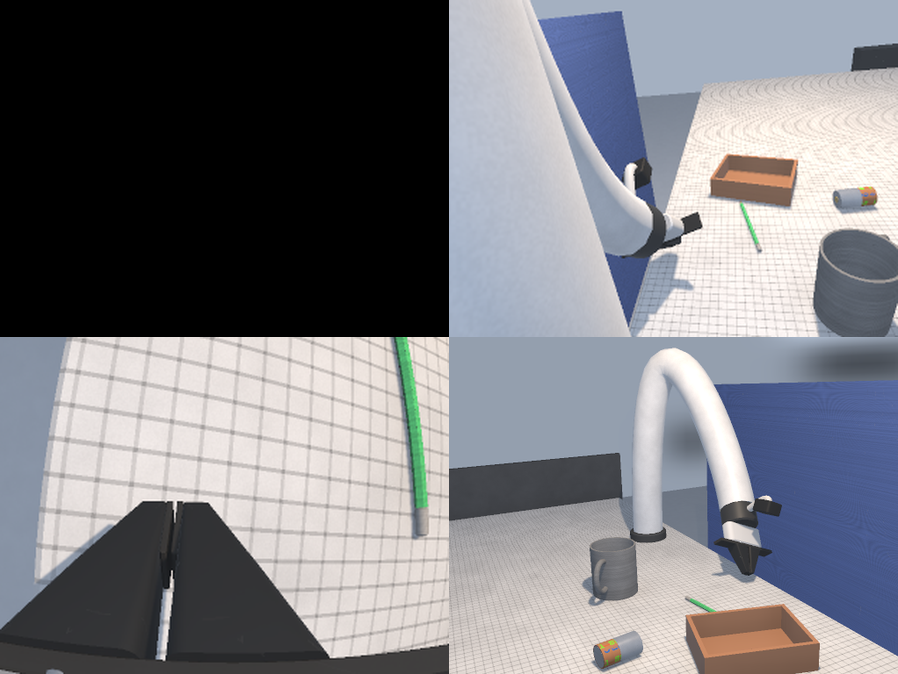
Find the distance between pixel [160, 378] and the camera. Use a full sentence.
The z-distance from the camera to pixel [160, 378] is 5.2 inches.
From this vantage point, how far off is the pencil at [409, 408]? Use a full sentence.
The pencil at [409, 408] sits 7.1 inches from the camera.
What's the range from the camera to pixel [389, 539]? Use a full sentence.
The distance between the lens and pixel [389, 539] is 7.0 inches.
Along the viewing direction, how far away is pixel [262, 372]? Use a full sentence.
The camera sees pixel [262, 372] at a depth of 5.9 inches.
depth from camera for pixel [365, 516]
Use a full sentence.
The camera sees pixel [365, 516] at a depth of 6.8 inches.
Answer this for the image: pixel [443, 526] closer to the camera than pixel [252, 383]? True or false?
false
